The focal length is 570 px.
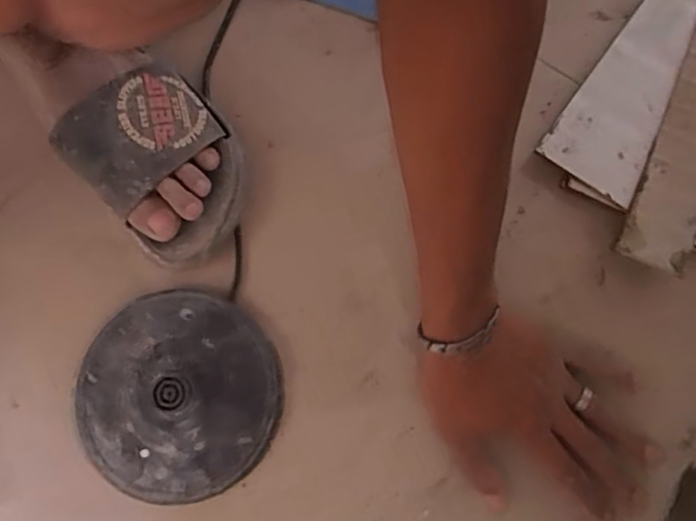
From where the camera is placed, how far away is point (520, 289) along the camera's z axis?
1.458 feet

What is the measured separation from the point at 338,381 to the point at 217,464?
10.6 cm

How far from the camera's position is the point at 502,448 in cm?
41.4

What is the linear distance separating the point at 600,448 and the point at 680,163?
0.218 metres

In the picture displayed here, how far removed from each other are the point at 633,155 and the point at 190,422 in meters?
0.391

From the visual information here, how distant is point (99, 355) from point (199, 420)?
0.303 ft

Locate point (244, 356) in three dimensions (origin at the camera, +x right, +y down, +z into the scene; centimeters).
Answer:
(-7.8, 7.1, 42.8)

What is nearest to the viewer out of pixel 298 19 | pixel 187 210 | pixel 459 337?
pixel 459 337

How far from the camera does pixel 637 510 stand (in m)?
0.412

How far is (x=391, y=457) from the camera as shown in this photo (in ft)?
1.406

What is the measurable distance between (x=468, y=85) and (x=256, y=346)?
0.244 metres

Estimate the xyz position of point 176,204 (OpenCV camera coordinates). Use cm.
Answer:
(-13.1, -4.3, 42.8)

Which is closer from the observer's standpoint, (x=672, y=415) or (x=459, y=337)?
(x=459, y=337)

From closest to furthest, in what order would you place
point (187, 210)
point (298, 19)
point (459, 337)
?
point (459, 337)
point (187, 210)
point (298, 19)

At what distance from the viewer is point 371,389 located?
0.439 meters

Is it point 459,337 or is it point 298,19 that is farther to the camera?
point 298,19

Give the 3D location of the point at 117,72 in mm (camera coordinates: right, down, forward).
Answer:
(-178, -145, 426)

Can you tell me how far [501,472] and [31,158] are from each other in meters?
0.495

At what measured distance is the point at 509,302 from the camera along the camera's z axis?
0.437 m

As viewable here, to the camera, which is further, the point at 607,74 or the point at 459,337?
the point at 607,74

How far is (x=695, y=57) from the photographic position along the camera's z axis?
18.03 inches

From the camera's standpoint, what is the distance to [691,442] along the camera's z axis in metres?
0.428

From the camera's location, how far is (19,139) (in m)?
0.527
